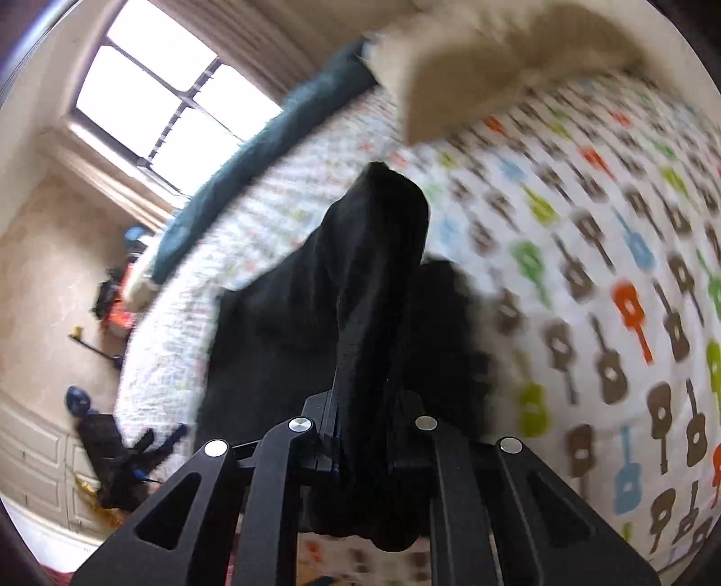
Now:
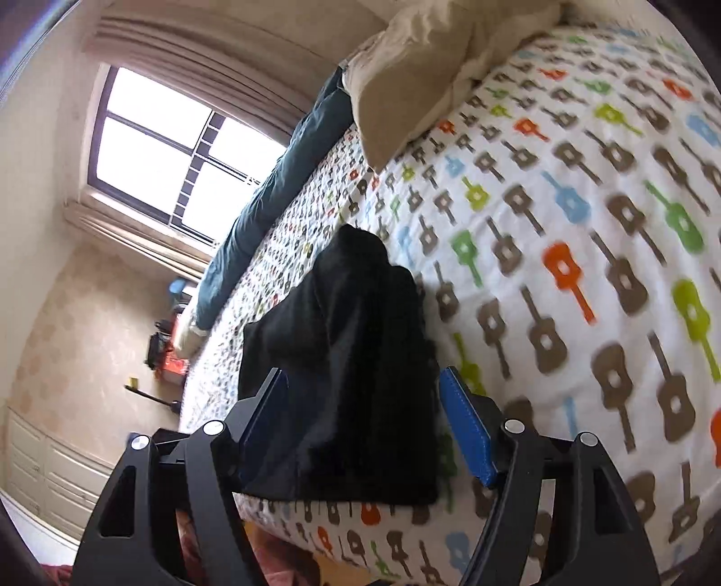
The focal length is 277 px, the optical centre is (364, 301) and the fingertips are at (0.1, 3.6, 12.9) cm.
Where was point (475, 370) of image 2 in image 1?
[539, 392]
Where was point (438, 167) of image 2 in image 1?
[490, 165]
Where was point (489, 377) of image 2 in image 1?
[554, 402]
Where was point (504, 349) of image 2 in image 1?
[571, 375]
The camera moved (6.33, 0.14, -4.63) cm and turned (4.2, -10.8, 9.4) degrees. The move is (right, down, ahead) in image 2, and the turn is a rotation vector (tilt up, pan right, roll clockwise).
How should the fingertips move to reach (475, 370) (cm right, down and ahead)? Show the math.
Same point in image 1: (539, 392)
Lens distortion: too large to triangulate
Estimated depth ~ 14.6 cm
Right of the camera ~ 6.4 cm
Down from the camera ~ 3.9 cm
From the fingertips = (right, down, depth) - fingertips = (6.4, 3.9, 14.6) - (0.1, 3.6, 12.9) = (6.3, 0.3, 1.7) cm
Between the fingers? no
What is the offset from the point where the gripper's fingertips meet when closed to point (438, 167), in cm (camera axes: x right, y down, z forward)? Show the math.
Same point in image 1: (490, 165)
Lens distortion: too large to triangulate
Estimated depth ~ 25.3 cm
Right of the camera ~ 7.6 cm
Down from the camera ~ -13.8 cm
From the fingertips = (right, down, depth) - fingertips = (7.6, -13.8, 25.3) - (0.1, 3.6, 12.9) = (7.5, -17.4, 12.4) cm
Between the fingers? no
